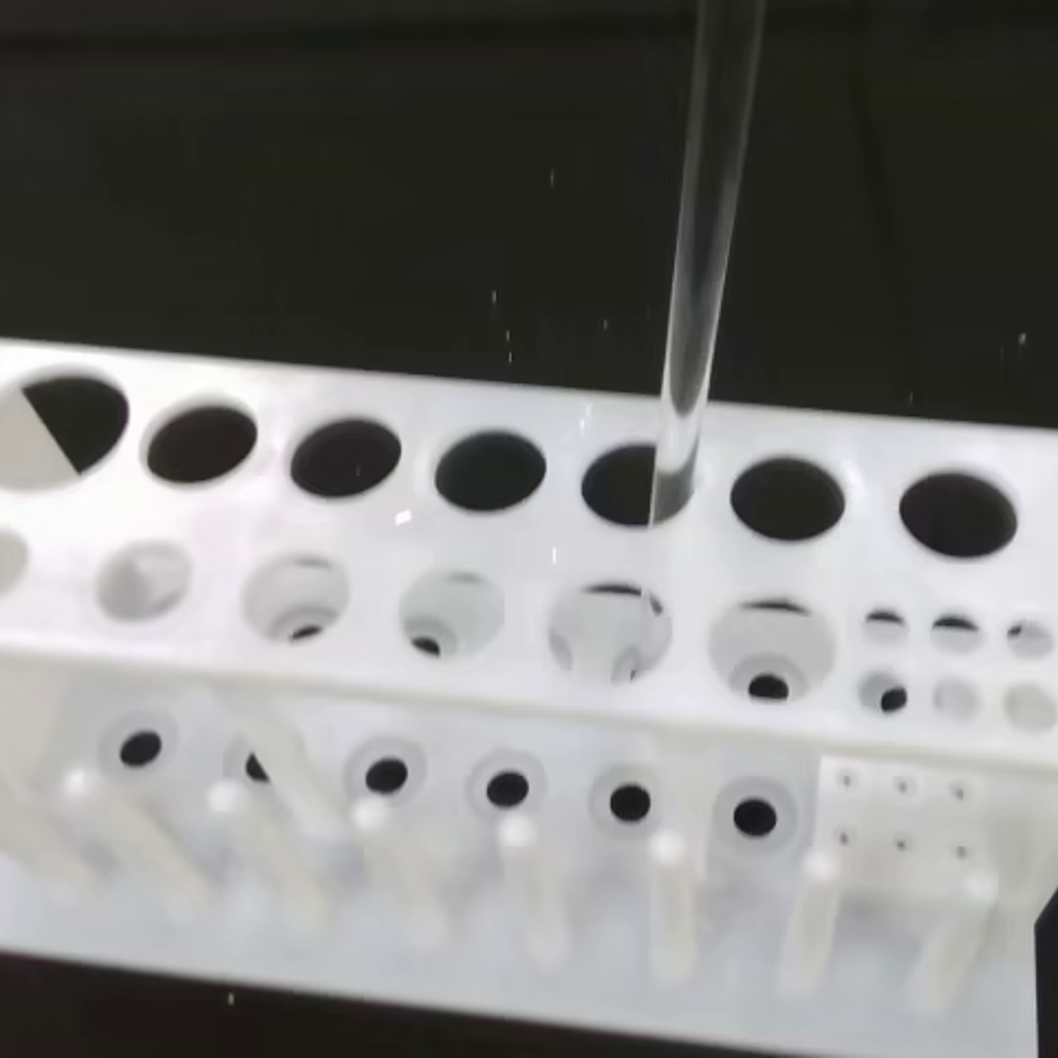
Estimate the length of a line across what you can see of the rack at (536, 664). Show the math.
Actual size: about 13.1 cm
Edge pixels: (499, 1015), (553, 391)
Size in pixels = sqrt((553 - 499)^2 + (1015 - 391)^2) = 626 px
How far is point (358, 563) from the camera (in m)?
0.245
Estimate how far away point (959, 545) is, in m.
0.346
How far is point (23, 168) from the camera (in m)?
0.433
